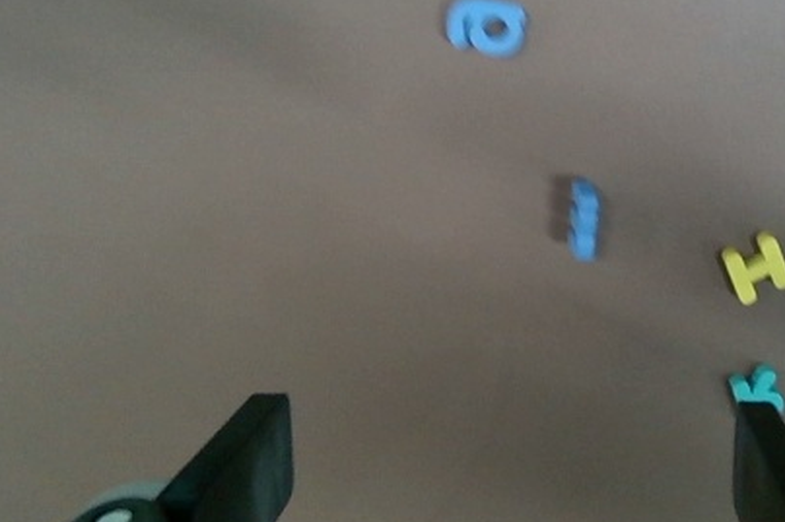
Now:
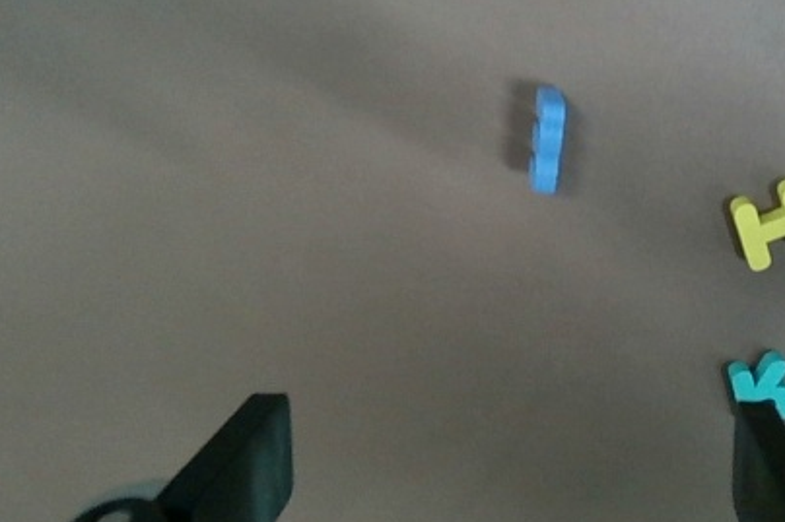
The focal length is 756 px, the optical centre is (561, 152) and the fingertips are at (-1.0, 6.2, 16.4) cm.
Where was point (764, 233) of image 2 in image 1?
[749, 275]
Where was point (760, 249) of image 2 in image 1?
[747, 287]
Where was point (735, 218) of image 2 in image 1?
[726, 265]
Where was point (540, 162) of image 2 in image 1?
[581, 237]
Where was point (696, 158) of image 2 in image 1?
[695, 223]
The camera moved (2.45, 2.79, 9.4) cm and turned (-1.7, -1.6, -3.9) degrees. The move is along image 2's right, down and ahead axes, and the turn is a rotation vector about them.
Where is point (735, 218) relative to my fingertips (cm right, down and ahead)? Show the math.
Match in image 1: (726, 265)
Lens distortion: small
Corrected for the turn = (726, 265) rotated by (1.7, 1.6, 3.9) degrees = (740, 255)
Parallax in y = 255 - 218 = 37 px
Pixels from centre = 255 - 152 = 103 px
Depth = (focal length * move down - pixels from centre * move ahead) / parallax = (756 * 2.79 - 103 * 9.4) / 37 = (2109.24 - 968.2) / 37 = 1141.04 / 37 = 30.8 cm
Right of the camera = (x - centre x) * depth / focal length = (735 - 561) * 30.8 / 756 = 7.1 cm
Down from the camera = (y - centre y) * depth / focal length = (218 - 152) * 30.8 / 756 = 2.7 cm
From the fingertips = (right, down, depth) - fingertips = (7.1, 2.7, 30.8) - (-1.0, 6.2, 16.4) = (8.1, -3.5, 14.4) cm
Between the fingers? no
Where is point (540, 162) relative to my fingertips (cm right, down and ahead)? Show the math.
Match in image 1: (581, 237)
Lens distortion: small
Corrected for the turn = (581, 237) rotated by (1.7, 1.6, 3.9) degrees = (597, 216)
Parallax in x = 597 - 540 = 57 px
Pixels from centre = 597 - 561 = 36 px
Depth = (focal length * move right - pixels from centre * move ahead) / parallax = (756 * 2.45 - 36 * 9.4) / 57 = (1852.2 - 338.4) / 57 = 1513.8 / 57 = 26.6 cm
Right of the camera = (x - centre x) * depth / focal length = (540 - 561) * 26.6 / 756 = -0.7 cm
Down from the camera = (y - centre y) * depth / focal length = (162 - 152) * 26.6 / 756 = 0.4 cm
From the fingertips = (right, down, depth) - fingertips = (-0.7, 0.4, 26.6) - (-1.0, 6.2, 16.4) = (0.3, -5.8, 10.2) cm
Between the fingers? no
